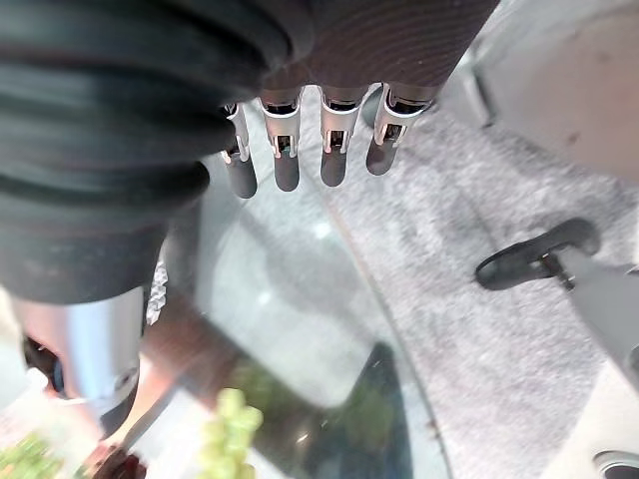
By my estimate, the spot at <120, 388> is 62 millimeters from the camera.
The estimated depth of the spot at <580, 398> from the camera is 675 millimeters.
The distance from the camera to the spot at <141, 336> is 65 millimeters.
Between the spot at <365, 43> and the spot at <474, 461>, the one closer to the camera is the spot at <365, 43>.
The camera depth at the spot at <102, 305> is 51 millimeters.
The camera depth at the spot at <272, 194> is 657 millimeters.
Taking depth into account, the spot at <474, 461> and the spot at <365, 43> are 1054 millimeters apart.
